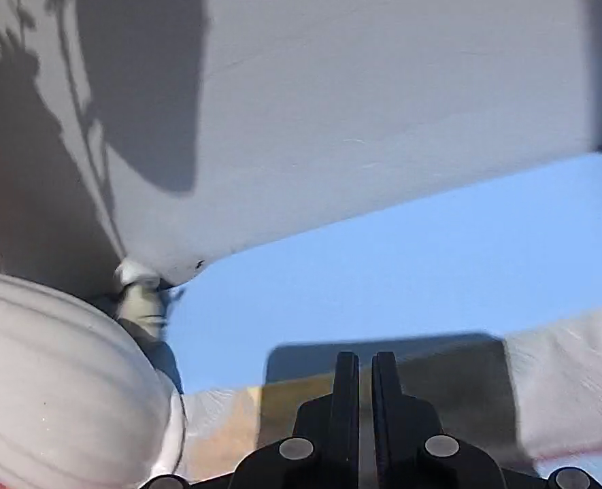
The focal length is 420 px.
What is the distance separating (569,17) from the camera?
10.9 cm

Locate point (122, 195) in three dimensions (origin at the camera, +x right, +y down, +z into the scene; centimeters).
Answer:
(-9.5, -2.6, 20.8)

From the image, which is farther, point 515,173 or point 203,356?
point 203,356

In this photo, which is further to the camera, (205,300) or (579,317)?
(205,300)

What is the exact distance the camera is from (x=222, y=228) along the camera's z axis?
22.0cm

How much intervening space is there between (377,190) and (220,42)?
3.76 inches

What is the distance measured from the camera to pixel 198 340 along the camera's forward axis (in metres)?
0.20

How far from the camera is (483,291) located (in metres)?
0.14

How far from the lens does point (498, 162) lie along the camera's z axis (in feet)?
0.55

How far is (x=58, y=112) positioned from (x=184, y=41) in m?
0.08

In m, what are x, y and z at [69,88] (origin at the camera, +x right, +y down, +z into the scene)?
(-0.104, -0.068, 0.155)

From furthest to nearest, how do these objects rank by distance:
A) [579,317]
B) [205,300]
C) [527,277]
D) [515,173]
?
1. [205,300]
2. [515,173]
3. [527,277]
4. [579,317]

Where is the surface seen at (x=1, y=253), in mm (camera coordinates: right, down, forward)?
(-237, 5, 268)

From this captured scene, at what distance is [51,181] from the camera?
20.3 centimetres

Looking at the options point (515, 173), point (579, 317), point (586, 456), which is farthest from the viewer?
point (515, 173)

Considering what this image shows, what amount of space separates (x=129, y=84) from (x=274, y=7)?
69 millimetres

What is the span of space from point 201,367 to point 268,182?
3.64 inches

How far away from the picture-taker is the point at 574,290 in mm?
122

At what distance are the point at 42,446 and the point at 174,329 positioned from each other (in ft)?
0.36

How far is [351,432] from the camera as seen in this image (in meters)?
0.09

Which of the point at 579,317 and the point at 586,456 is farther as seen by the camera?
the point at 579,317

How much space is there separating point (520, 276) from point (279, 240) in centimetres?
12.2

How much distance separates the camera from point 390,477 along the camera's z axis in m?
0.07
